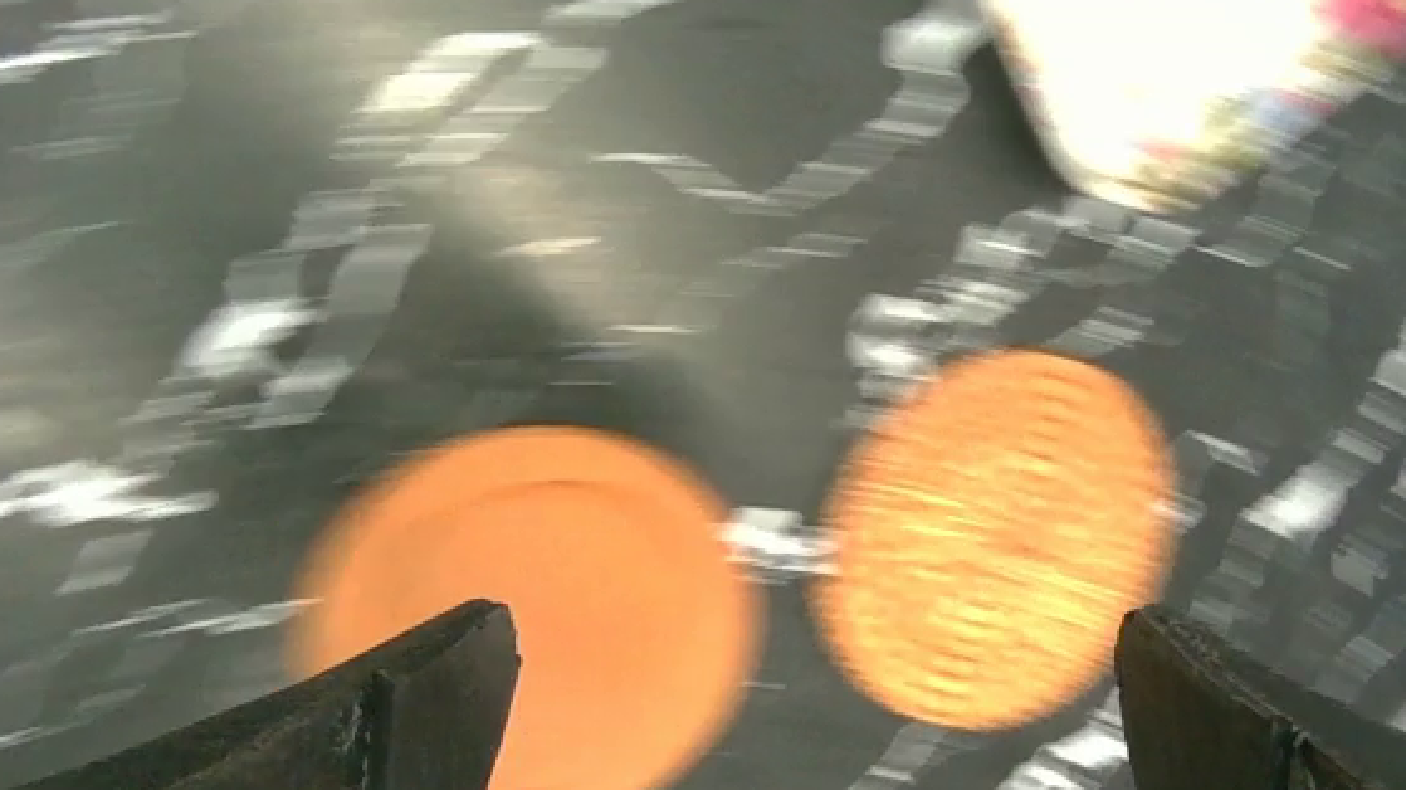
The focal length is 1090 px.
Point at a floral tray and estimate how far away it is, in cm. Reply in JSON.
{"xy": [1206, 6], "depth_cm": 26.0}
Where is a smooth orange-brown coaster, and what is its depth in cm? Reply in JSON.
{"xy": [554, 522], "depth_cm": 22.1}
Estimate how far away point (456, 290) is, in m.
0.208
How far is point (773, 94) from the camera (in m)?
0.225
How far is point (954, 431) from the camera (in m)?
0.261
